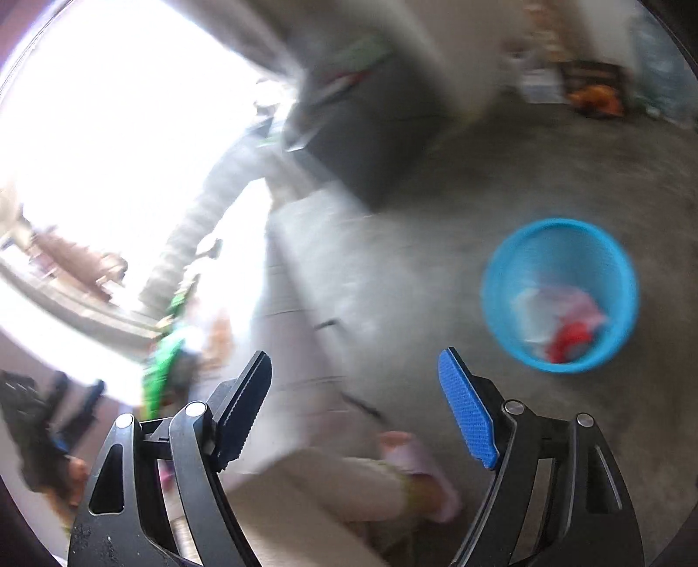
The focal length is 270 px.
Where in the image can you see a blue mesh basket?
(559, 293)

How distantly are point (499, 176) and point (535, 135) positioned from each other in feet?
1.006

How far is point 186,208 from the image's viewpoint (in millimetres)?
1823

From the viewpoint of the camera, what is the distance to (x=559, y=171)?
630mm

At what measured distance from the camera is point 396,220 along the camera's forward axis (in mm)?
941

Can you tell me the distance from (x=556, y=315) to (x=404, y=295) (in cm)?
43.5

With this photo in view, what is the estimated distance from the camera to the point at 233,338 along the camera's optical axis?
29.1 cm

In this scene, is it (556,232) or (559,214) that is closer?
(556,232)

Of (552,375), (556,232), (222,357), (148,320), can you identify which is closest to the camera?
(222,357)

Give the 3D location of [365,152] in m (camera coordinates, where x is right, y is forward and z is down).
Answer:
(0.034, 0.908, -0.492)

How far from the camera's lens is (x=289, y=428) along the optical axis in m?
0.198

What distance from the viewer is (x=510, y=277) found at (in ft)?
1.470

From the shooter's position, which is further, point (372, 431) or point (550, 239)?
point (372, 431)

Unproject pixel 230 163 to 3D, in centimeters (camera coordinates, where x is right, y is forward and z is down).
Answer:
(-102.2, 182.9, -98.7)

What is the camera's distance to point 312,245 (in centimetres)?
117.7

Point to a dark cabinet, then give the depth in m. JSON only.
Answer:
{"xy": [371, 144], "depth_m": 0.901}

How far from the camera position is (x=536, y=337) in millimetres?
445

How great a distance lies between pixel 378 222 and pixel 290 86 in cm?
67.6

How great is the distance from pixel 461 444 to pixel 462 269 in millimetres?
455

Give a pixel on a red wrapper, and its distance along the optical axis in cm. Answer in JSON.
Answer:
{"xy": [572, 338], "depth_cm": 36.9}

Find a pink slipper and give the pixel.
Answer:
(419, 462)
